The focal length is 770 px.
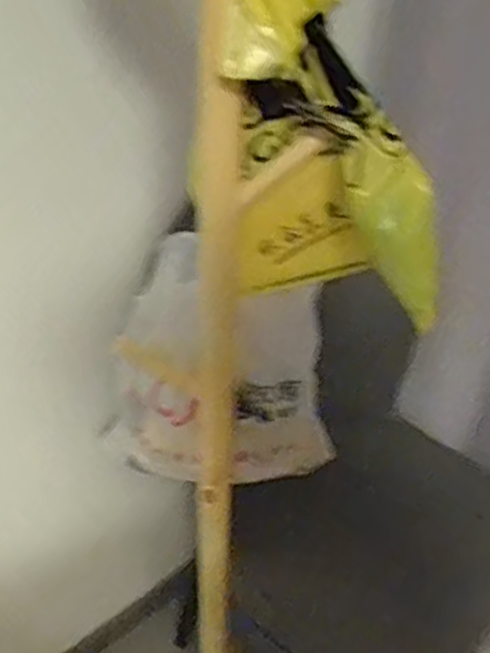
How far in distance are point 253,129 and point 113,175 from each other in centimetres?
56.8

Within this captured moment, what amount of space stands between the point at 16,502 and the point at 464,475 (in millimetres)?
783

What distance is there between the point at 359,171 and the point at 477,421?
35.75 inches

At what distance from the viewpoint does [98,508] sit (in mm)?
1418

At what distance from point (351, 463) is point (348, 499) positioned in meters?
0.07

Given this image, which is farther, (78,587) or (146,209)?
(78,587)

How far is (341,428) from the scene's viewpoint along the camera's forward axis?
1.27 meters

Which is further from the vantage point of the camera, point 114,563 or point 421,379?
point 114,563

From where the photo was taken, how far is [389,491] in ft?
4.18

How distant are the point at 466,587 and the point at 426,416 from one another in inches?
11.49

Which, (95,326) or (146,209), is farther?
(95,326)

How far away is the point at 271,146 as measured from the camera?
1.838 ft

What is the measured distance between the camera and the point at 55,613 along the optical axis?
144.9 centimetres

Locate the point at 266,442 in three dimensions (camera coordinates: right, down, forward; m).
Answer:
(0.022, 0.118, 0.777)

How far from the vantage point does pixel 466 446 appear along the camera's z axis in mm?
1391

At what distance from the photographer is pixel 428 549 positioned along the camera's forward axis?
128.6cm

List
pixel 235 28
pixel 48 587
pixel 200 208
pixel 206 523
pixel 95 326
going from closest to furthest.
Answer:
pixel 235 28
pixel 200 208
pixel 206 523
pixel 95 326
pixel 48 587

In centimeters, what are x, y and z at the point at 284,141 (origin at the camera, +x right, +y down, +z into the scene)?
(2.8, -13.5, 56.4)

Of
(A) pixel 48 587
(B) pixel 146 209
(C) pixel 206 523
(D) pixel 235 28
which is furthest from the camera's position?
(A) pixel 48 587

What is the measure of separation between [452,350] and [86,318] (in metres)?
0.59

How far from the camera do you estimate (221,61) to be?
48.3 centimetres

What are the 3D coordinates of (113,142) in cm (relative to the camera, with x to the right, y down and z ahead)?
(-18.2, -25.3, 105.5)

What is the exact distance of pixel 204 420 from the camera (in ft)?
2.42
